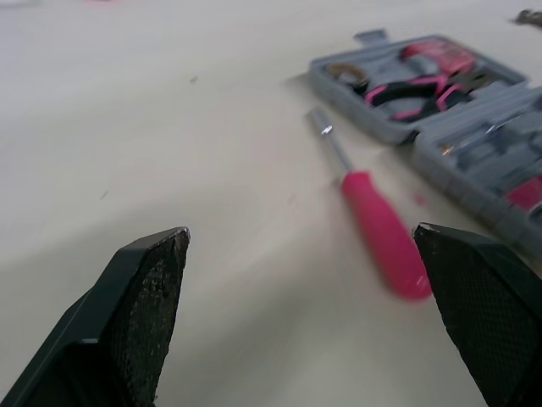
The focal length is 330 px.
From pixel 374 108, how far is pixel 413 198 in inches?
3.55

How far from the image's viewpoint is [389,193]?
0.217 meters

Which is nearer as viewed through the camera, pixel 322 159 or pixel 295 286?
pixel 295 286

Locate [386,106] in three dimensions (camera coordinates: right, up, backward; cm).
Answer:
(9.3, 8.2, -27.3)

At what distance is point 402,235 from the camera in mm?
175

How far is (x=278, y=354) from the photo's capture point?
0.459 ft

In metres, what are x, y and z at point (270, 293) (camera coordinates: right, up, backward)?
(-0.002, -0.043, -0.161)

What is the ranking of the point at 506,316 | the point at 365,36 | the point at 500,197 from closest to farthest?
the point at 506,316 → the point at 500,197 → the point at 365,36

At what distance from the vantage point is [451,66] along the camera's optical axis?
0.327 metres

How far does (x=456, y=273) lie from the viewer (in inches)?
3.18

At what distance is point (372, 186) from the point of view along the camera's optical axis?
201 mm

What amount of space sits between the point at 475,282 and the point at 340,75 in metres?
0.259

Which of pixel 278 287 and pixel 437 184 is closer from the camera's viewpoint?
pixel 278 287

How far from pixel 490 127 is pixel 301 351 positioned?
0.240m

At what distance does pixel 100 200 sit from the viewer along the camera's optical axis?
191 mm

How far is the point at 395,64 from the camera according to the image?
1.095ft

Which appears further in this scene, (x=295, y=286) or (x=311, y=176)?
(x=311, y=176)

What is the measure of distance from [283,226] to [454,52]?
0.969 feet

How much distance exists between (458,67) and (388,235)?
249 millimetres

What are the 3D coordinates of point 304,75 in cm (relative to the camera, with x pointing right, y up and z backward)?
(2.9, 12.1, -30.8)

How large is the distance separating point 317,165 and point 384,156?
5.4 cm

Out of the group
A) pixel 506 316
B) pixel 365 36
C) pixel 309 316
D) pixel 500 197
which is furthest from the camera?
pixel 365 36

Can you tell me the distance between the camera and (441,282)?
88 mm
